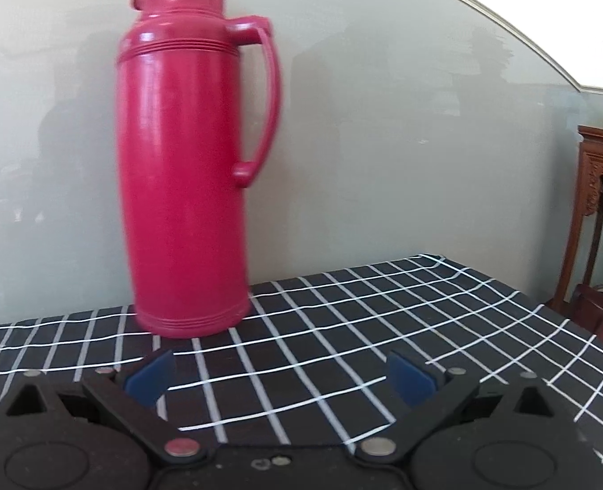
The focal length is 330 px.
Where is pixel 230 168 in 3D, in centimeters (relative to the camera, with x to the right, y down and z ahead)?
(-6.5, -7.2, 30.0)

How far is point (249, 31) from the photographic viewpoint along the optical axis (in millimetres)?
259

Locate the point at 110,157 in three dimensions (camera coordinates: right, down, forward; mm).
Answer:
(-227, -110, 344)

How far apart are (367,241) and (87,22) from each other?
1.709 feet

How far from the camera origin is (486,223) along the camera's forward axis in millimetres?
652

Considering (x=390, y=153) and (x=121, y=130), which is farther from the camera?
(x=390, y=153)

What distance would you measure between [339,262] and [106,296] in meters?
0.342

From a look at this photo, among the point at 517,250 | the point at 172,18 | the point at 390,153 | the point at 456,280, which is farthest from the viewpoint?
the point at 517,250

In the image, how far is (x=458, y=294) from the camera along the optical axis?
41.0 cm

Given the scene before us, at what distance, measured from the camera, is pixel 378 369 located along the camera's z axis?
0.266m

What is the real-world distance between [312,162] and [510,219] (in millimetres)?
554

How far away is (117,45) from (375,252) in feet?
1.594

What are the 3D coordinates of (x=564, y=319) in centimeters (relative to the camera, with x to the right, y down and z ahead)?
(34.7, 8.6, 32.5)

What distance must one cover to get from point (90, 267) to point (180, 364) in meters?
0.204

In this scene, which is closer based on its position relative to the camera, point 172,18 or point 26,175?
point 172,18

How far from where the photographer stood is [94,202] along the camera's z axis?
34.7 cm

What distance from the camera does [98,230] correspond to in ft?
1.167

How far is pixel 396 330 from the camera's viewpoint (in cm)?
32.9

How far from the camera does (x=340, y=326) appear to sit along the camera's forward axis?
33.6cm

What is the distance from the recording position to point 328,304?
387 millimetres

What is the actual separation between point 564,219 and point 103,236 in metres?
1.247

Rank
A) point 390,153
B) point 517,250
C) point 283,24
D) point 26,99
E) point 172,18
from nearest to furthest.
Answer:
point 172,18 < point 26,99 < point 283,24 < point 390,153 < point 517,250

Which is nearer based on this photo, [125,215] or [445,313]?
[125,215]
